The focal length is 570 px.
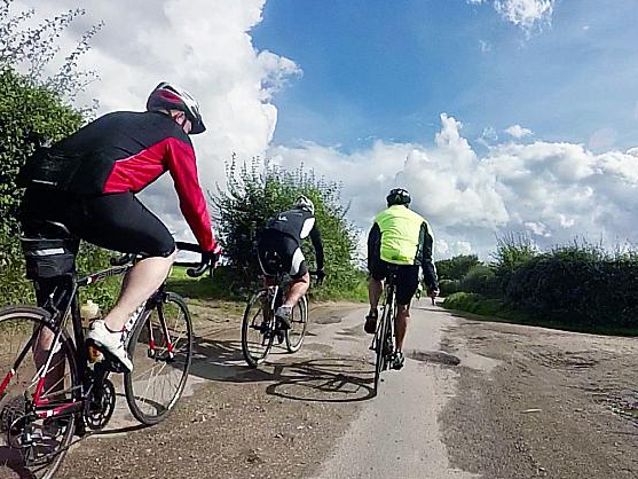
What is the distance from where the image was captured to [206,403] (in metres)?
4.40

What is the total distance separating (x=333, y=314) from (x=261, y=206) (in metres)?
3.56

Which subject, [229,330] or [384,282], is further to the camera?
[229,330]

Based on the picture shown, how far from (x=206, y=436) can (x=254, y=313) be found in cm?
226

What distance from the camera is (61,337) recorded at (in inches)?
111

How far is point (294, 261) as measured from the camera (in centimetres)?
624

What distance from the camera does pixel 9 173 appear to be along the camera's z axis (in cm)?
549

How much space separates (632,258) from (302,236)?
515 inches

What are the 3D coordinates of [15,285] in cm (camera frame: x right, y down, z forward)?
(-307, 47, 572)

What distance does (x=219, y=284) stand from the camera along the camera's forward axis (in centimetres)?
1366

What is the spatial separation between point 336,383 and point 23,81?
451cm

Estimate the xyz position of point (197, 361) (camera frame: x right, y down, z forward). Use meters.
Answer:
(-1.24, 1.25, 5.79)

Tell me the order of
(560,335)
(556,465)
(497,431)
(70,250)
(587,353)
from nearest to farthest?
(70,250), (556,465), (497,431), (587,353), (560,335)

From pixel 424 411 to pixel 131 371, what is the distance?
8.23 feet

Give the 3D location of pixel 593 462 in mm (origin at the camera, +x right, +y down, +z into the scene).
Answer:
(1796, 1458, 3772)

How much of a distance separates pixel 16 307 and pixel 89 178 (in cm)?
70

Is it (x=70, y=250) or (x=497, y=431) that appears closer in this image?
(x=70, y=250)

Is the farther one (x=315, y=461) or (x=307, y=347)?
(x=307, y=347)

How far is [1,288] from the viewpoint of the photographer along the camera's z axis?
5.60 m

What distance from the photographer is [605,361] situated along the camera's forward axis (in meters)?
7.79

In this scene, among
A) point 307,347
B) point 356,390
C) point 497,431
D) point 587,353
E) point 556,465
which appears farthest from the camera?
point 587,353

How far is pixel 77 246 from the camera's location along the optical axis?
10.3 feet

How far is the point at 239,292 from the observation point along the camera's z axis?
1316 centimetres
